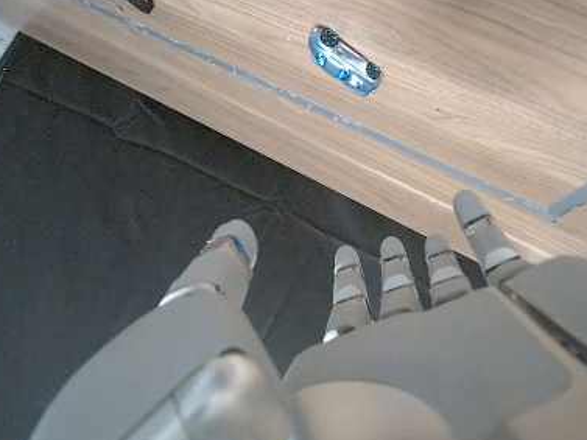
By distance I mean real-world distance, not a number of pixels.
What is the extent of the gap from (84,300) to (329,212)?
1.691ft

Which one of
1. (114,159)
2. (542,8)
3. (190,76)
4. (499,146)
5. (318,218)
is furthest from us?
(114,159)

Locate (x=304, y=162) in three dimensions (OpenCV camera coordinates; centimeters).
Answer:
(2.5, -9.8, 65.2)

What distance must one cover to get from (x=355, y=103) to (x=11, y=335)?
31.97 inches

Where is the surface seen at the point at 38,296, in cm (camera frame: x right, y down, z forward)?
(-51.0, 14.5, 79.1)

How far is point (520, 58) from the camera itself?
0.217 metres

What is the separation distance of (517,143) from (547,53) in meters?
0.096

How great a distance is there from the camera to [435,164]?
392mm

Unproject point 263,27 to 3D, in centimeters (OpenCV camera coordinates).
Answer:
(-2.7, -17.8, 36.1)

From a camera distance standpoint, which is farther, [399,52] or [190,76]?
[190,76]

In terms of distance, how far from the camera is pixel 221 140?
2.636 feet

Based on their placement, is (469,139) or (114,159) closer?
(469,139)

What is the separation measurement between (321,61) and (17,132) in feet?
2.955

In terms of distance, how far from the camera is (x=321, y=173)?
0.651 meters

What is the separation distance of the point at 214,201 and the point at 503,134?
23.35 inches

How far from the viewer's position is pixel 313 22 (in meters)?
0.311

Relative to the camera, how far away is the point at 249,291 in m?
0.693

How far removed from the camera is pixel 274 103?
502 millimetres

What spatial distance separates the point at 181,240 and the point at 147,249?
0.072 meters

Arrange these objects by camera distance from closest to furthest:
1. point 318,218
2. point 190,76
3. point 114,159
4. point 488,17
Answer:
1. point 488,17
2. point 190,76
3. point 318,218
4. point 114,159

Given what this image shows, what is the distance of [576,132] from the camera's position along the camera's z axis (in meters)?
0.237

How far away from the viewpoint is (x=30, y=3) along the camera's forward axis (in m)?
0.731

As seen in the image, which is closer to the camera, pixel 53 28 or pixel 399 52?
pixel 399 52
